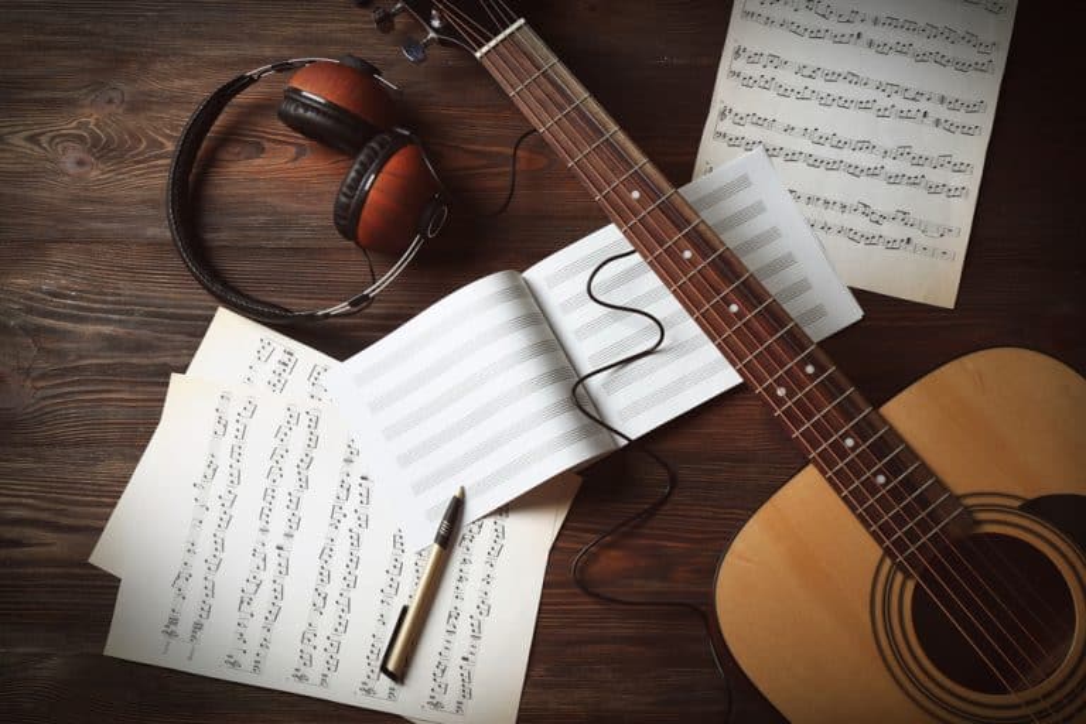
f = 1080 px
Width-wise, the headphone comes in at 166 mm.
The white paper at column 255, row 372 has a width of 212 mm.
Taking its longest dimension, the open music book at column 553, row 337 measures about 320 mm.
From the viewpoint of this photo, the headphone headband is 748 mm away.
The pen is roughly 13 mm across.
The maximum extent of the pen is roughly 131 mm.
